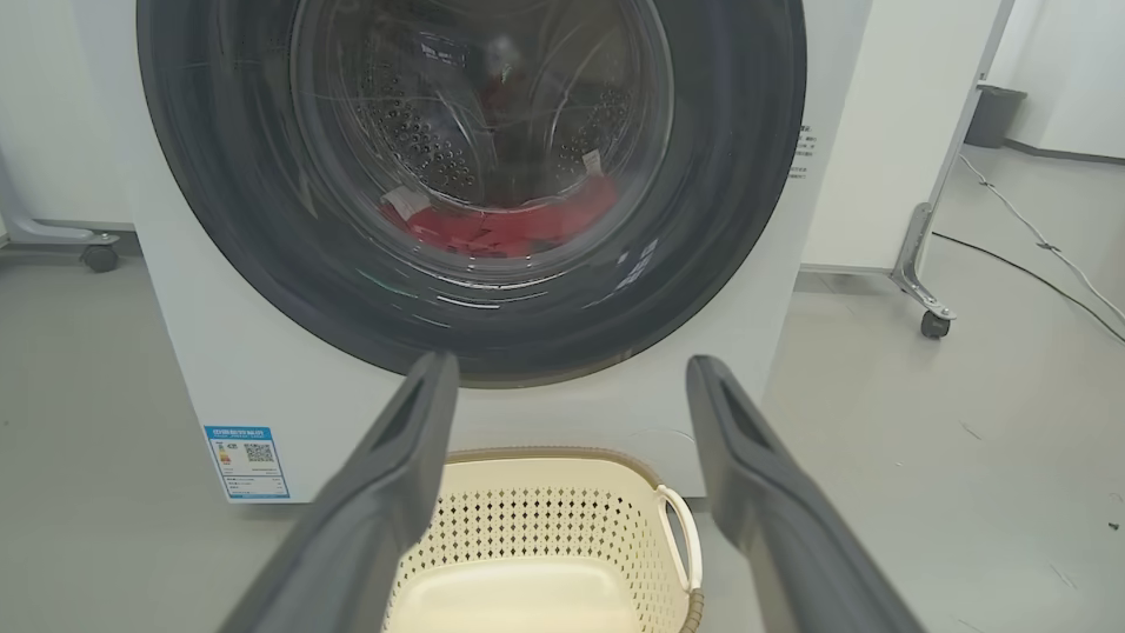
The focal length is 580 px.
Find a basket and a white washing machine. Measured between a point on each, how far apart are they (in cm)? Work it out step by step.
Basket: at (541, 620), depth ~ 54.9 cm
White washing machine: at (473, 77), depth ~ 46.3 cm
Difference across the image ~ 48.9 cm
Depth difference = 54.9 - 46.3 = 8.6 cm
Distance = sqrt(difference across the image**2 + depth difference**2) = sqrt(48.9**2 + 8.6**2) = 49.7 cm
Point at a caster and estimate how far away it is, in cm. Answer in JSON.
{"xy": [934, 326], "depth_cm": 111.3}
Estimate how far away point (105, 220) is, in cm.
108.1
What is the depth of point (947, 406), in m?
0.929
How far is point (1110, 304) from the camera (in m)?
1.319
